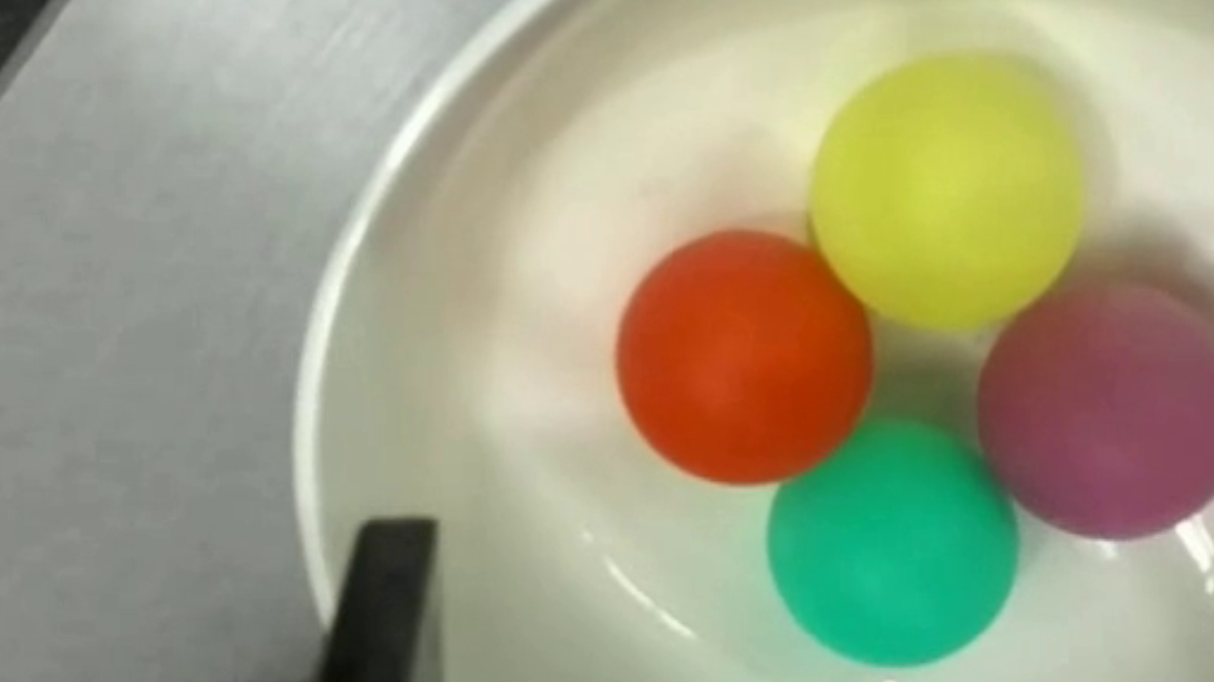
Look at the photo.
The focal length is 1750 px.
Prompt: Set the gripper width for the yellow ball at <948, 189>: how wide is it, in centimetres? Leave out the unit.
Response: 3.9

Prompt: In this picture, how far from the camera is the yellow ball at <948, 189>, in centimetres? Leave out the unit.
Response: 24.4

